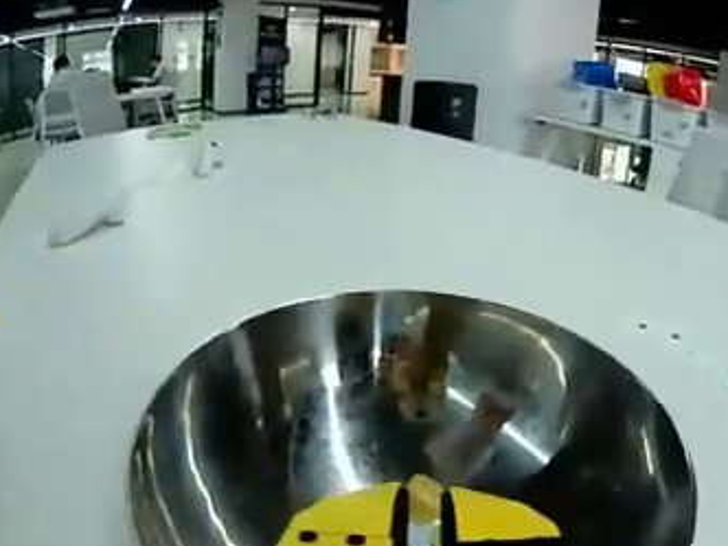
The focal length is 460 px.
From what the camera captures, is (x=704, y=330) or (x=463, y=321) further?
(x=704, y=330)

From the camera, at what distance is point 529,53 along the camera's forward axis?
2.477 metres

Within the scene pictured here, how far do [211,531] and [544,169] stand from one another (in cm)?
103.4

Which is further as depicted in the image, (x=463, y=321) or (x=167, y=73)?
(x=167, y=73)

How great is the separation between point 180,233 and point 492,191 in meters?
0.526

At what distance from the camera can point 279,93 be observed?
5.914 metres

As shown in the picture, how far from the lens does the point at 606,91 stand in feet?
6.941

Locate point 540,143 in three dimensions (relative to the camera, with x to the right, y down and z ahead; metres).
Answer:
(1.114, -0.833, 2.717)

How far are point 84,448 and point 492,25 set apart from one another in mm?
2920

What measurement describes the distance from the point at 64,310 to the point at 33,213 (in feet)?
1.263

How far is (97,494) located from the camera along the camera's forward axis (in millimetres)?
208

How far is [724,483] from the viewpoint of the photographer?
20.5 centimetres

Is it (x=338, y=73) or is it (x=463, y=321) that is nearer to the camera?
(x=463, y=321)

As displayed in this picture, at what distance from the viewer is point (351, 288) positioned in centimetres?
44.9

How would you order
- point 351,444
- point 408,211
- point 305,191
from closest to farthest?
point 351,444
point 408,211
point 305,191

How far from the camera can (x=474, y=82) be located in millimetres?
2685

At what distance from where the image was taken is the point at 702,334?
1.180 feet

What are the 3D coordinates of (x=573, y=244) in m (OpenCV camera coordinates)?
(0.277, -0.038, 0.569)

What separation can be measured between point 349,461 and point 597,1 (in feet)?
11.932

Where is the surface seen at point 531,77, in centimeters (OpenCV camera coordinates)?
(101.4, -121.9, 254.7)

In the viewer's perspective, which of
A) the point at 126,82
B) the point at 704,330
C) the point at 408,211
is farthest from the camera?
the point at 126,82

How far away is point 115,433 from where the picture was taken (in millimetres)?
254

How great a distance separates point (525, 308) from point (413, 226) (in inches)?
9.10
